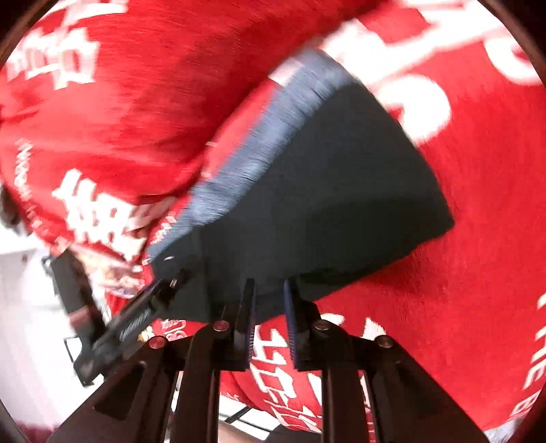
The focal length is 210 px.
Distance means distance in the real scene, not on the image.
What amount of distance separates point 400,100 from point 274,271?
7.10 inches

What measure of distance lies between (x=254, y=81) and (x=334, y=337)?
27.4 centimetres

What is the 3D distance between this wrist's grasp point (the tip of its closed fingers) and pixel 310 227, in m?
0.059

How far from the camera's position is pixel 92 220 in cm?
42.3

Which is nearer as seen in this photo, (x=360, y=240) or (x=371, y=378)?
(x=371, y=378)

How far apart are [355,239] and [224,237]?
14.5 centimetres

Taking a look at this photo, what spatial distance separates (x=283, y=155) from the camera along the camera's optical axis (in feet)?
0.557

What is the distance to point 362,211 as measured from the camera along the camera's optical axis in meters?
0.131

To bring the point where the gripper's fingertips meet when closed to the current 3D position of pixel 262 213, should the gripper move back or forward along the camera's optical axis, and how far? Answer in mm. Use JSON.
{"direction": "forward", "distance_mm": 61}

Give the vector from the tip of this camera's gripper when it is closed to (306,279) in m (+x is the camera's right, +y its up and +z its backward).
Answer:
(0.030, -0.001, -0.035)

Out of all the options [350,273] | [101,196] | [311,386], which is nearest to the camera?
[350,273]

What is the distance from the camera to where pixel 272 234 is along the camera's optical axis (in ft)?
0.605

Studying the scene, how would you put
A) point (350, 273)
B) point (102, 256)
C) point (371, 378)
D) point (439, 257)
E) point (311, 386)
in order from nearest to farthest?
point (371, 378), point (439, 257), point (350, 273), point (311, 386), point (102, 256)

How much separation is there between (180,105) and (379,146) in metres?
0.224

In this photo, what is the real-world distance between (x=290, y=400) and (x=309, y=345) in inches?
8.45

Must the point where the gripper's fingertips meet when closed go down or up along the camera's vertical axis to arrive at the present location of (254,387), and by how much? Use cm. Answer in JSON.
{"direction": "down", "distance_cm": 19.9}

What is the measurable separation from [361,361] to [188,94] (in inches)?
10.96

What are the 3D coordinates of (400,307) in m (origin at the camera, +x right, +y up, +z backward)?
(0.092, -0.053, -0.118)

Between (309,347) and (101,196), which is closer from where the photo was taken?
(309,347)

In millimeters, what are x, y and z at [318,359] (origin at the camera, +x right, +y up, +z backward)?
(18, -45, -63)

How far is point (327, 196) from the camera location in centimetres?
14.7

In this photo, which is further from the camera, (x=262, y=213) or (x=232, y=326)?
(x=262, y=213)

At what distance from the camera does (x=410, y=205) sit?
11.1 centimetres

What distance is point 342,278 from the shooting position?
147 millimetres

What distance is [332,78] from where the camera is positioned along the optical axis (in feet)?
0.415

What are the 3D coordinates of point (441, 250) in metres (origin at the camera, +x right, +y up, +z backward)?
(0.110, -0.011, -0.100)

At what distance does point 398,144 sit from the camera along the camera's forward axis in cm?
11.0
